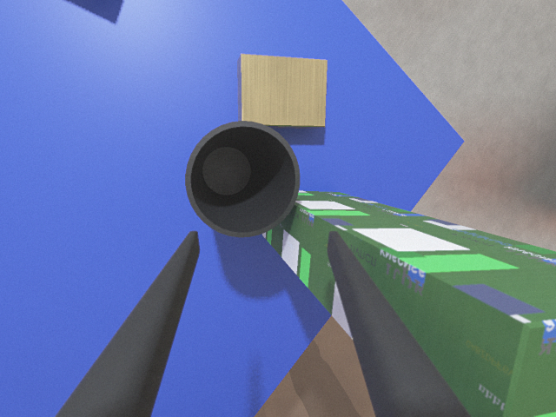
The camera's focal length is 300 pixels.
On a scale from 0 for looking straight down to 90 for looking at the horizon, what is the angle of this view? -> ~20 degrees.
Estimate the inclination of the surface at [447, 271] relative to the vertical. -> ~0 degrees.
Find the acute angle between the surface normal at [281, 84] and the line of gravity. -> ~0 degrees.
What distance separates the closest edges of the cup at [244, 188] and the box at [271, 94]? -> ~0.012 meters.
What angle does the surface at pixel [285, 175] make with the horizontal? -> ~83 degrees.
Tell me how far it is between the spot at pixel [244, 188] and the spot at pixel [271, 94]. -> ~0.078 meters.
